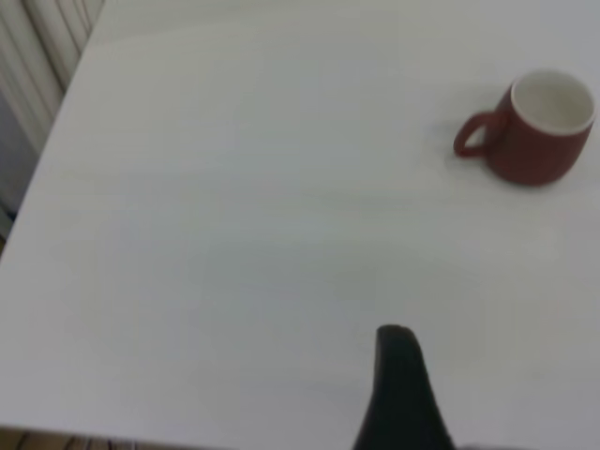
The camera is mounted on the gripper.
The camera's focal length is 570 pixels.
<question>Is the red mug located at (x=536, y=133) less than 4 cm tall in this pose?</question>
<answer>Nope</answer>
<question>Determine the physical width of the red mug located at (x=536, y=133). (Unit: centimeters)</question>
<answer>About 8.5 cm</answer>
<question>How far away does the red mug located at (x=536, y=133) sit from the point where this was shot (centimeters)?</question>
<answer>About 51.0 cm</answer>
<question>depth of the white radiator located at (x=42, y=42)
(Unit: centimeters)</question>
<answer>About 62.7 cm</answer>
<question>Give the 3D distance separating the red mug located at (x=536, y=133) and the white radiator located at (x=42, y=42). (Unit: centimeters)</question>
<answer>About 51.5 cm</answer>
